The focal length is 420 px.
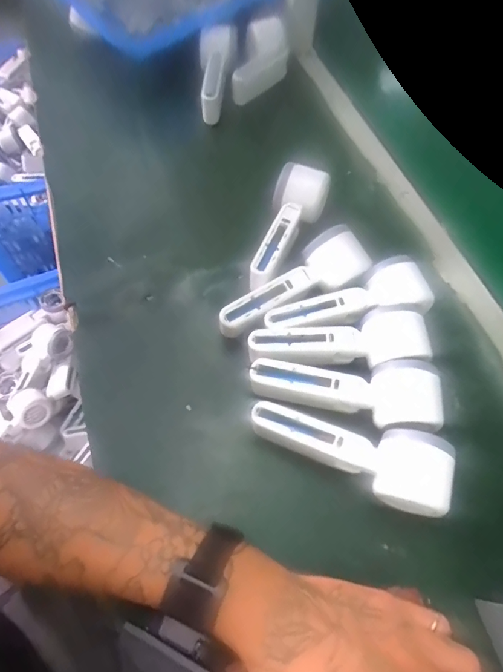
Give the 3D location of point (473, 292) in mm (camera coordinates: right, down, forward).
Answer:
(241, -47, 452)

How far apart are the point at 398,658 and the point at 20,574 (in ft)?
0.776

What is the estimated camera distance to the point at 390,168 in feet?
1.809

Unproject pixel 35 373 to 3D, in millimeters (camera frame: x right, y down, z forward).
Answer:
(-378, 66, 729)

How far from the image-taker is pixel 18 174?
898 mm

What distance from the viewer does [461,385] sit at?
39.7 centimetres

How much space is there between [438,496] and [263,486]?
0.472ft

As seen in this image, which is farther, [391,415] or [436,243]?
[436,243]

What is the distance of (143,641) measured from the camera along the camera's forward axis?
0.263 m

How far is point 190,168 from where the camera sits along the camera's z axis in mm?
575

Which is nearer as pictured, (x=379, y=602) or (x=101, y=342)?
(x=379, y=602)

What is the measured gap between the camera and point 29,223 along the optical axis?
3.135 ft

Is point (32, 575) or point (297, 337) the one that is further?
point (297, 337)

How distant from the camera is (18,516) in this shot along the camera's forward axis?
269mm

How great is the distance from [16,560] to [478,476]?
0.367 metres

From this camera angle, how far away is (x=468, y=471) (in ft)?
1.218

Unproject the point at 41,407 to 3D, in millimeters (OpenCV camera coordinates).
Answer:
(-349, 118, 691)

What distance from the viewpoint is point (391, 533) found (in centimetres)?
34.7

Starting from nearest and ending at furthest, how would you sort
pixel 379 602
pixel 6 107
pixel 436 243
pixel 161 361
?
pixel 379 602 < pixel 161 361 < pixel 436 243 < pixel 6 107

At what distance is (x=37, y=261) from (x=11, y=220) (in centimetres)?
14.5

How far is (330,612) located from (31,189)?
927 mm

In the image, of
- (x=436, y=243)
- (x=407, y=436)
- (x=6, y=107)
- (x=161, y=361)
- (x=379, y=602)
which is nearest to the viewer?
(x=379, y=602)

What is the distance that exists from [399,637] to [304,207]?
386 mm
